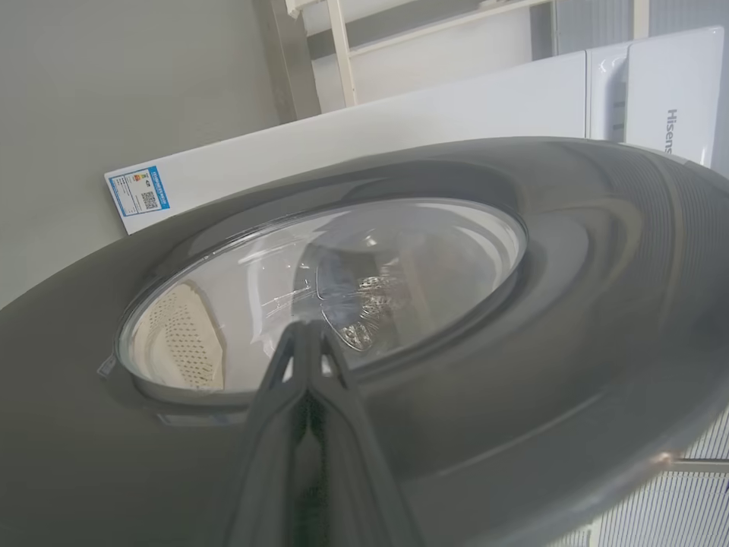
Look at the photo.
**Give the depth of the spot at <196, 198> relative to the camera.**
0.525m

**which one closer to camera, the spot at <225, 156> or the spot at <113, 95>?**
the spot at <225, 156>

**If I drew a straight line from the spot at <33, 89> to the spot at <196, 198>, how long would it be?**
0.267m

